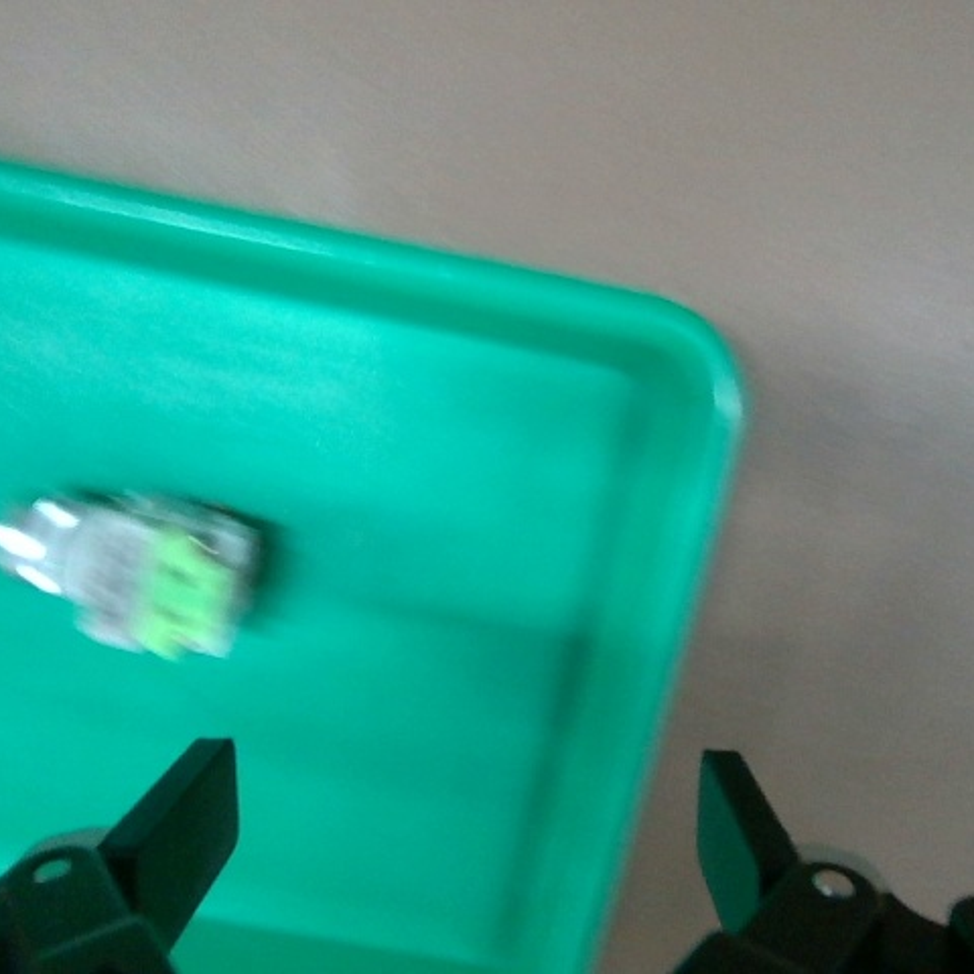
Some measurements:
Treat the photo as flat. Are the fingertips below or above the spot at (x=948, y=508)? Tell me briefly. In the photo, the fingertips are below the spot at (x=948, y=508).
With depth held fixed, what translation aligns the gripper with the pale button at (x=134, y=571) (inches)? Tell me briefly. Shift it 4 inches left and 2 inches up.
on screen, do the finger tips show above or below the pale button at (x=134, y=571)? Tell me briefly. The finger tips appear below the pale button at (x=134, y=571) in the picture.
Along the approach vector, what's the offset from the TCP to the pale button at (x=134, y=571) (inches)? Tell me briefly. I'd say 2 inches.
